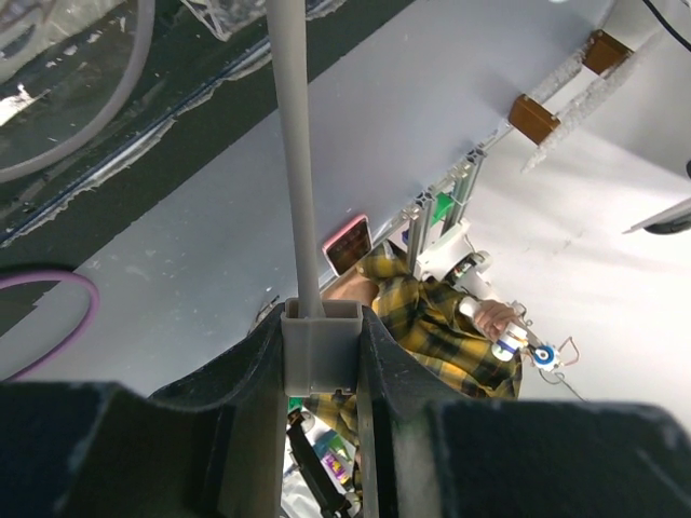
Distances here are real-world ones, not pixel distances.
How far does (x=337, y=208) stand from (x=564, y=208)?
0.978 m

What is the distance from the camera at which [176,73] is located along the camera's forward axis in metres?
0.241

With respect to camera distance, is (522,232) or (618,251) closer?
(618,251)

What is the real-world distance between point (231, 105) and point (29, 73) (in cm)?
11.4

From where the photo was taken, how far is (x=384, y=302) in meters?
1.077

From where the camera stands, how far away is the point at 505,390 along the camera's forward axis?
129.9 centimetres

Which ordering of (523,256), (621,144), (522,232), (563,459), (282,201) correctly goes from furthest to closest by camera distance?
(523,256)
(522,232)
(621,144)
(282,201)
(563,459)

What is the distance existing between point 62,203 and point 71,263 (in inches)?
2.29

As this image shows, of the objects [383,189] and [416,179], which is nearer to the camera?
[383,189]

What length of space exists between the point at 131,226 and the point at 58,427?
0.997 feet

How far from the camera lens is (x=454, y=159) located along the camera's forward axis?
684 mm

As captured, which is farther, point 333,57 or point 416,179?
point 416,179

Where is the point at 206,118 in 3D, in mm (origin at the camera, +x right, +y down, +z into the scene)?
(-90, -94, 276)

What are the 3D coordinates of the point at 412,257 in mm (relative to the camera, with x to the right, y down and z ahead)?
(159, -10, 977)

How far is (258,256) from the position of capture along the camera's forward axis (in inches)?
18.62

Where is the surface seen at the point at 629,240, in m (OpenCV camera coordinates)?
(0.764, -0.058, 1.118)

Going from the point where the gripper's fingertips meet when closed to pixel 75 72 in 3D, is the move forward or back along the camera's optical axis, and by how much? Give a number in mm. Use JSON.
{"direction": "forward", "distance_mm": 56}

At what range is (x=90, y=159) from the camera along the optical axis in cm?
24.3

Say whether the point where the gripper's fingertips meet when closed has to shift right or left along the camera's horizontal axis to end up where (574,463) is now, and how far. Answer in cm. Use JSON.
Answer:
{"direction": "right", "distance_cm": 2.3}

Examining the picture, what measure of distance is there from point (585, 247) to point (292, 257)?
3.638 feet

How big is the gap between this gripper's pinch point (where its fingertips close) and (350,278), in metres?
0.904

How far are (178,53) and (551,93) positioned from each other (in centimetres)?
68.0

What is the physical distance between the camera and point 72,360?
38.1cm

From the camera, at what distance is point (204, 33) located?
234 mm

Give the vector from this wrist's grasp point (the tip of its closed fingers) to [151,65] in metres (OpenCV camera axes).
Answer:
(-0.099, -0.124, 0.078)

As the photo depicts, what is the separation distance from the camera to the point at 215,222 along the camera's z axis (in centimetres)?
37.1

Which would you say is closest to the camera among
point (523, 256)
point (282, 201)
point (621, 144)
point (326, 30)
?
point (326, 30)
